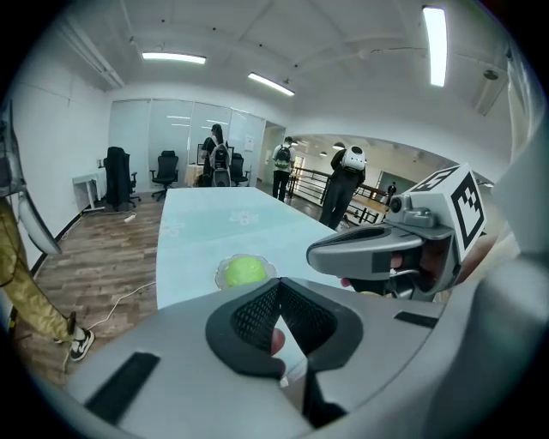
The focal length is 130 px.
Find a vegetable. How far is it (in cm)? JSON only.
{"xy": [245, 271], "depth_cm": 28.6}
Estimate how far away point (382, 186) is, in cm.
377.5
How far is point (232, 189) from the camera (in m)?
1.035
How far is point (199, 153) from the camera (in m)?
2.446
